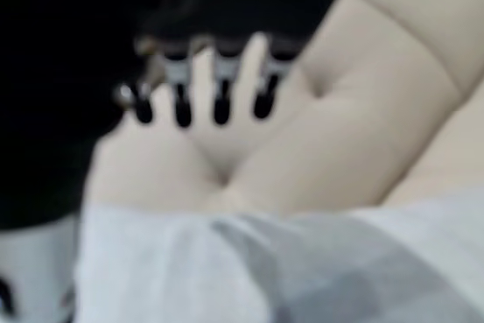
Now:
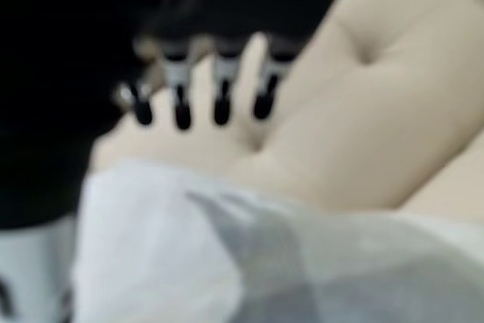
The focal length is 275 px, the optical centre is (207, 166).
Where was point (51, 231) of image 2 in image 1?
on the gripper
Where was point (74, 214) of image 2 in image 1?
on the gripper
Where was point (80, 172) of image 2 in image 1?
on the gripper
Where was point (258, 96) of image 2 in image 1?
on the gripper
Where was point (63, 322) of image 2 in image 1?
on the gripper
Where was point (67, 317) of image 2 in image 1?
on the gripper
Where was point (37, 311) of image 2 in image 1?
on the gripper
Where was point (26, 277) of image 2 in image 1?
on the gripper
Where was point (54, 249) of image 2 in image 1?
on the gripper
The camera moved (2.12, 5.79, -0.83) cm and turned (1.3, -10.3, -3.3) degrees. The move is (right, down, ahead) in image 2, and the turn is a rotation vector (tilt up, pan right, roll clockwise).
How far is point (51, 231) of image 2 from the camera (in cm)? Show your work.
In image 1: it moves with the camera, so can't triangulate
Depth: about 6.3 cm
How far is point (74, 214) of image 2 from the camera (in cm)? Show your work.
In image 1: it moves with the camera, so can't triangulate
Depth: about 6.6 cm
